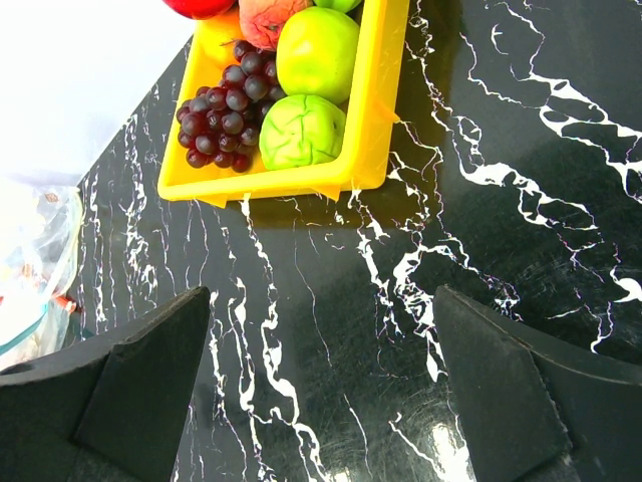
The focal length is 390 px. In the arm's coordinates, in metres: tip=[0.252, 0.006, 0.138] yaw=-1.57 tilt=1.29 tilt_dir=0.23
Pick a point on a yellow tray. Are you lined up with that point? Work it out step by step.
Yellow tray: at (359, 166)
Spot straight below the gripper: (452, 328)
Gap right in the picture ~ -0.026 m
Gap up in the picture ~ 0.098 m
Picture right, in the arm's axes = (cos(yaw), sin(yaw)) = (cos(-1.57), sin(-1.57)) = (0.001, -1.000)
Picture up, in the arm's axes = (-sin(yaw), cos(yaw)) = (1.000, 0.001)
Move = gap right * picture right + gap up * picture up = -0.026 * (0.001, -1.000) + 0.098 * (1.000, 0.001) = (0.098, 0.026) m
Target = tip + move = (0.252, 0.006) + (0.098, 0.026) = (0.350, 0.032) m
Distance to move = sqrt(0.098**2 + 0.026**2) = 0.101 m
Lined up (within 0.02 m)? 0.101 >= 0.02, so no
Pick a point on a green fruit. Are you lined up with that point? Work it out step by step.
Green fruit: at (304, 126)
Spot straight below the gripper: (452, 328)
Gap right in the picture ~ -0.065 m
Gap up in the picture ~ 0.141 m
Picture right, in the arm's axes = (cos(yaw), sin(yaw)) = (cos(-1.57), sin(-1.57)) = (0.001, -1.000)
Picture up, in the arm's axes = (-sin(yaw), cos(yaw)) = (1.000, 0.001)
Move = gap right * picture right + gap up * picture up = -0.065 * (0.001, -1.000) + 0.141 * (1.000, 0.001) = (0.141, 0.065) m
Target = tip + move = (0.252, 0.006) + (0.141, 0.065) = (0.393, 0.071) m
Distance to move = sqrt(0.141**2 + 0.065**2) = 0.155 m
Lined up (within 0.02 m)? 0.155 >= 0.02, so no
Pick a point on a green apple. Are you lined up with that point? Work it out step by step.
Green apple: at (319, 37)
Spot straight below the gripper: (452, 328)
Gap right in the picture ~ -0.046 m
Gap up in the picture ~ 0.207 m
Picture right, in the arm's axes = (cos(yaw), sin(yaw)) = (cos(-1.57), sin(-1.57)) = (0.001, -1.000)
Picture up, in the arm's axes = (-sin(yaw), cos(yaw)) = (1.000, 0.001)
Move = gap right * picture right + gap up * picture up = -0.046 * (0.001, -1.000) + 0.207 * (1.000, 0.001) = (0.207, 0.046) m
Target = tip + move = (0.252, 0.006) + (0.207, 0.046) = (0.459, 0.052) m
Distance to move = sqrt(0.207**2 + 0.046**2) = 0.212 m
Lined up (within 0.02 m)? 0.212 >= 0.02, so no
